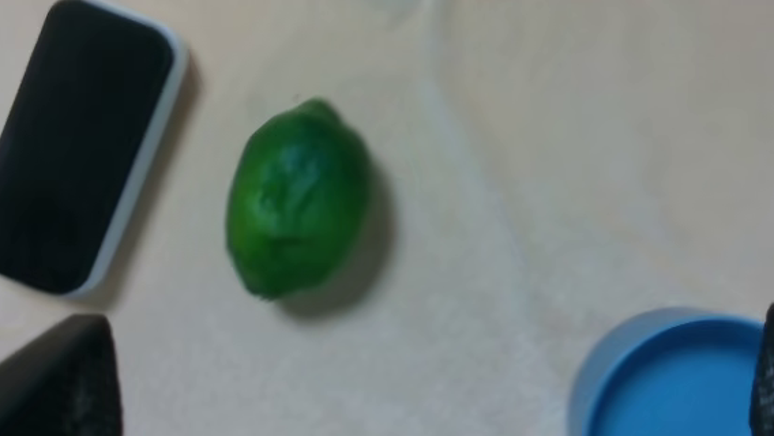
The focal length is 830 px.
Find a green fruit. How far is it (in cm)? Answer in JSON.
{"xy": [300, 195], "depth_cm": 33.9}
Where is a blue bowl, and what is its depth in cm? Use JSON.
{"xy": [660, 397], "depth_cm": 40.2}
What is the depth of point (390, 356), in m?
0.398
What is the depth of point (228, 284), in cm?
39.2
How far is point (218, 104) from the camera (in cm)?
39.1
